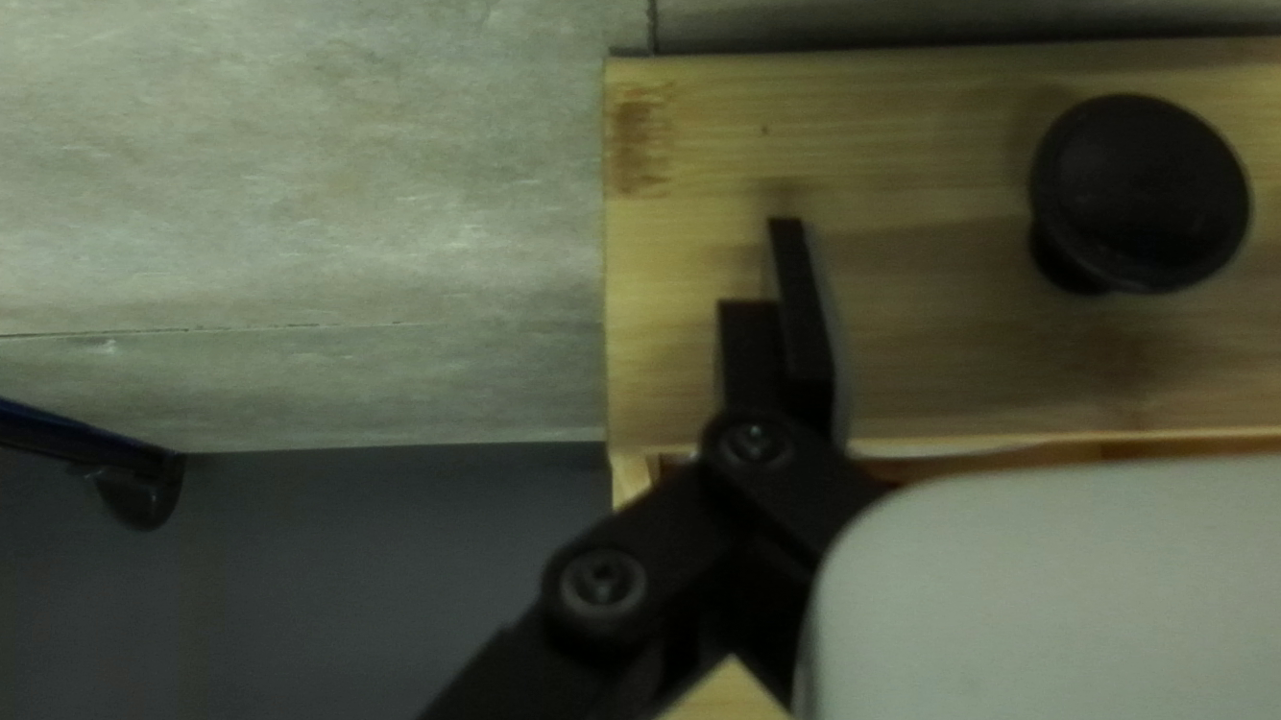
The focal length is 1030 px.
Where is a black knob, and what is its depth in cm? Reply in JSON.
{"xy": [1138, 192], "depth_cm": 15.8}
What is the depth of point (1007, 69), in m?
0.181
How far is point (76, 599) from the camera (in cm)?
65.4
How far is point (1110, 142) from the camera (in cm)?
16.1
